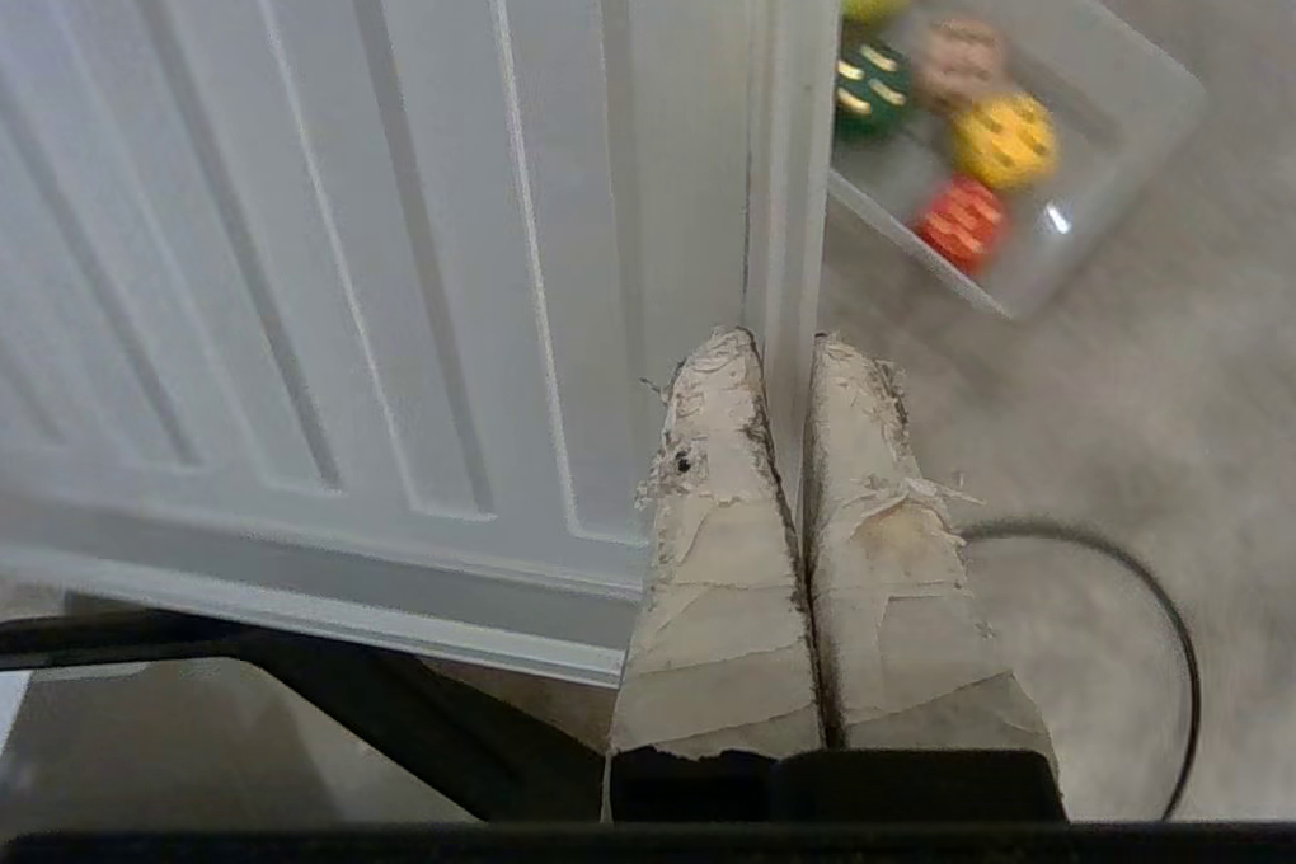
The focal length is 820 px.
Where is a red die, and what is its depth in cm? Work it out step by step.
Position in the image: (965, 220)
Endpoints: (943, 254), (993, 193)
Apparent size = √((993 − 943)² + (254 − 193)²) = 79 px
Real size ≈ 4.9 cm
Depth = focal length × real size ÷ apparent size = 820 × 4.9 ÷ 79 = 50.9 cm
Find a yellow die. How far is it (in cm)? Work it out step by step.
Position in the image: (1004, 128)
Endpoints: (957, 154), (1052, 130)
Apparent size = √((1052 − 957)² + (154 − 130)²) = 98 px
Real size ≈ 5.8 cm
Depth = focal length × real size ÷ apparent size = 820 × 5.8 ÷ 98 = 48.5 cm
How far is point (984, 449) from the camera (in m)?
0.560
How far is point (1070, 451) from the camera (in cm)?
55.7
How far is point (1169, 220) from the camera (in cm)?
55.0
